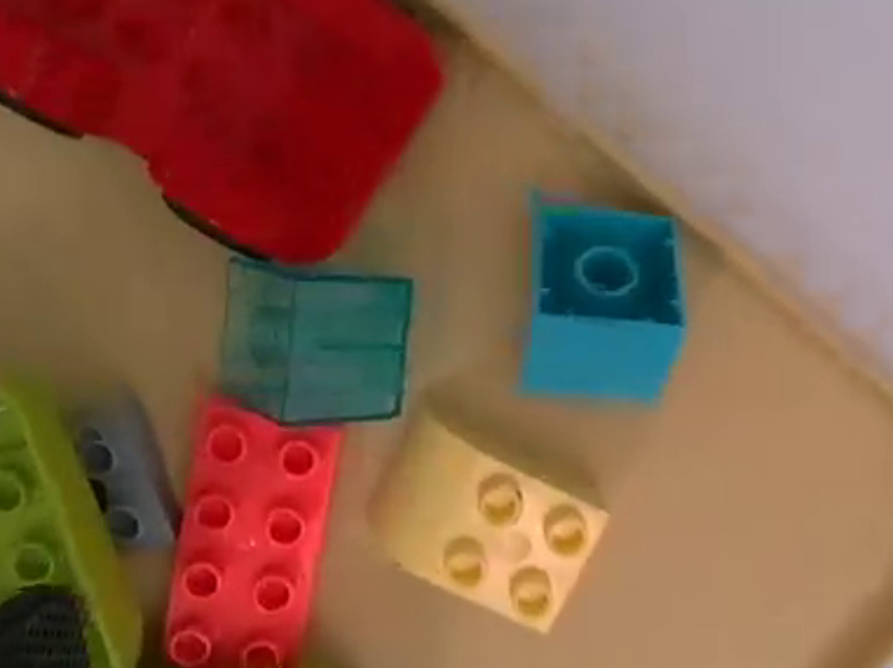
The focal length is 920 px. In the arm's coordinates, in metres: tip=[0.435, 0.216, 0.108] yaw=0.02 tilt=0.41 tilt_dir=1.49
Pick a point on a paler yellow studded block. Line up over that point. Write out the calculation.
Paler yellow studded block: pixel (469, 519)
Spot straight below the gripper: (504, 419)
Gap right in the image: about -0.008 m
Gap up in the image: about -0.019 m
Image right, in the arm's axes = (cos(yaw), sin(yaw)) = (cos(0.02), sin(0.02)) = (1.000, 0.020)
Image up, in the arm's axes = (-sin(yaw), cos(yaw)) = (-0.020, 1.000)
Move = gap right * image right + gap up * image up = -0.008 * (1.000, 0.020) + (-0.019) * (-0.020, 1.000) = (-0.008, -0.019) m
New position = tip + move = (0.435, 0.216) + (-0.008, -0.019) = (0.427, 0.197) m
Distance to move = sqrt((-0.008)^2 + (-0.019)^2) = 0.021 m
Lined up to begin with (within 0.02 m)? 0.021 >= 0.02, so no
